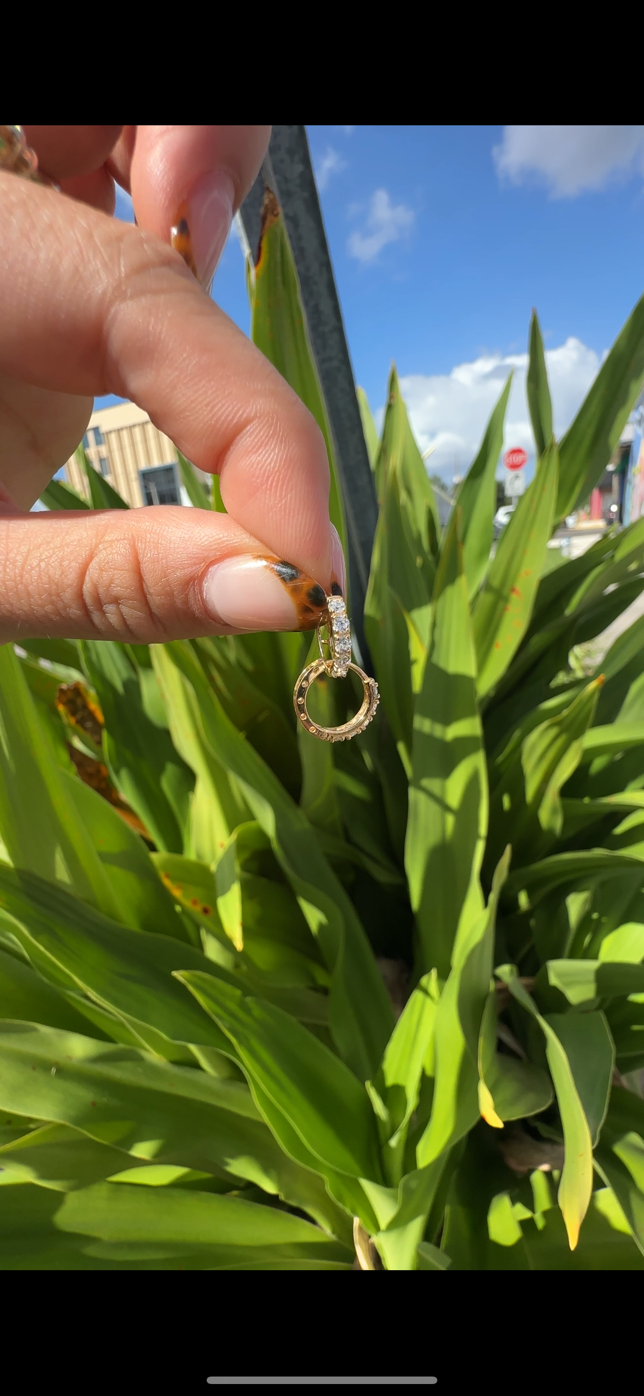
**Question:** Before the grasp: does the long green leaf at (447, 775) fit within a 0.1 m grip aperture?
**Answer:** Yep.

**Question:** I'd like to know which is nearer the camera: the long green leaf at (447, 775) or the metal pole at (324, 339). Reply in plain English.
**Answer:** I'd say the long green leaf.

